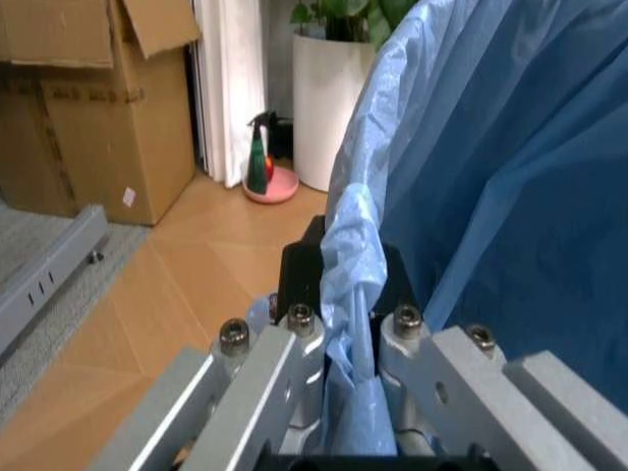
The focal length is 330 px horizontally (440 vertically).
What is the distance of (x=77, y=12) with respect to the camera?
795mm

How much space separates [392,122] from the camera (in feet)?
0.360

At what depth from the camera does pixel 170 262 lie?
925mm

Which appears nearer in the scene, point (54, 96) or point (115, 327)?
point (115, 327)

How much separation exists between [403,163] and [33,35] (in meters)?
1.046

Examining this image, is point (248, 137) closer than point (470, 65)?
No

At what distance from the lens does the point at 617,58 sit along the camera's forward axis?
140 mm

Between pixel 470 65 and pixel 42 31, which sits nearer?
pixel 470 65

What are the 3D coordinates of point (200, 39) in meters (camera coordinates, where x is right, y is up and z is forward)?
(-0.389, 0.503, 1.117)

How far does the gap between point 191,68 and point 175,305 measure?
707 millimetres

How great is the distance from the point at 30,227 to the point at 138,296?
502 millimetres

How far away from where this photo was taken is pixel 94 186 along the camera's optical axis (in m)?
1.003

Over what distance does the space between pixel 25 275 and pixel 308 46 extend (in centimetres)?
90.9

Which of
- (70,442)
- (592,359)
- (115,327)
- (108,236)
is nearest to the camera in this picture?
(592,359)

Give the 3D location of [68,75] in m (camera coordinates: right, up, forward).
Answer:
(-0.660, 0.322, 0.872)

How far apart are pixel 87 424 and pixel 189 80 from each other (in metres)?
0.932

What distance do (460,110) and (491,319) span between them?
12.2cm

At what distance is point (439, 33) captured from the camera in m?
0.122

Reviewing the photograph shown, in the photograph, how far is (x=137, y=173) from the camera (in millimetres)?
975

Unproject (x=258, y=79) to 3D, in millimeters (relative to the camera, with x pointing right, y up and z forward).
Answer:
(-202, 422, 1188)

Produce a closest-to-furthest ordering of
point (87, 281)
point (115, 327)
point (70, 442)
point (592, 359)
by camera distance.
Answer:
point (592, 359), point (70, 442), point (115, 327), point (87, 281)

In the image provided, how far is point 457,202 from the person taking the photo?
0.657 feet

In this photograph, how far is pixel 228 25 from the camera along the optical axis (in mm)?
1086
